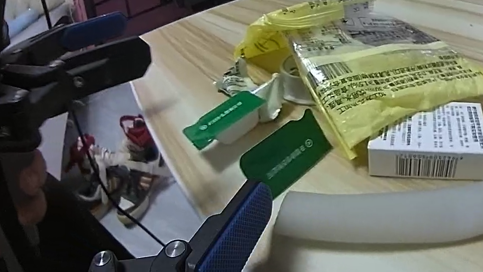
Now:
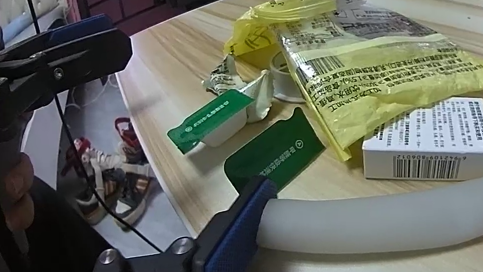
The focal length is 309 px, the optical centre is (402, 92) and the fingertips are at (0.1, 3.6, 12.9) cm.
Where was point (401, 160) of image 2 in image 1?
[404, 159]
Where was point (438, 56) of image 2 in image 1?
[440, 63]
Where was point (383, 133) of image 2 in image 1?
[387, 134]
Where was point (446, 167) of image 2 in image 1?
[444, 166]
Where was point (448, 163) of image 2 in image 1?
[446, 162]
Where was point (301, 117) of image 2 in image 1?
[310, 118]
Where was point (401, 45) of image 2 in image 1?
[405, 52]
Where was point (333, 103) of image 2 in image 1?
[341, 106]
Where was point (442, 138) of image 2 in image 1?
[441, 140]
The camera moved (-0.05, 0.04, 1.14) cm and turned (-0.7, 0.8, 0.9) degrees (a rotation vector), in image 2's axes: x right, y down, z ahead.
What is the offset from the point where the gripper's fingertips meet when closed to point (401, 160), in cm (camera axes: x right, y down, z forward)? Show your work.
In image 1: (404, 159)
Lens distortion: small
With the camera's turn undone = (404, 159) rotated by (0.7, -0.8, -0.9) degrees = (401, 155)
Disparity in y = 155 − 160 = -5 px, too small to triangulate
Estimated depth ≈ 12.0 cm
Right of the camera = (x − centre x) × depth / focal length = (401 − 402) × 12.0 / 309 = 0.0 cm
Down from the camera = (y − centre y) × depth / focal length = (160 − 92) × 12.0 / 309 = 2.6 cm
From the fingertips = (right, down, depth) − fingertips = (0.0, 2.6, 12.0) − (0.1, 3.6, 12.9) = (-0.1, -1.0, -0.9) cm
If I closed now, would that point be between the fingertips? maybe
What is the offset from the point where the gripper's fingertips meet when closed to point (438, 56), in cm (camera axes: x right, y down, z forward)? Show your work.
In image 1: (440, 63)
Lens distortion: small
With the camera's turn undone = (440, 63) rotated by (0.7, -0.8, -0.9) degrees = (435, 59)
Disparity in x = 435 − 438 = -3 px, too small to triangulate
Estimated depth ≈ 16.6 cm
Right of the camera = (x − centre x) × depth / focal length = (438 − 402) × 16.6 / 309 = 1.9 cm
Down from the camera = (y − centre y) × depth / focal length = (56 − 92) × 16.6 / 309 = -1.9 cm
From the fingertips = (right, down, depth) − fingertips = (1.9, -1.9, 16.6) − (0.1, 3.6, 12.9) = (1.8, -5.5, 3.7) cm
If I closed now, would that point be between the fingertips? no
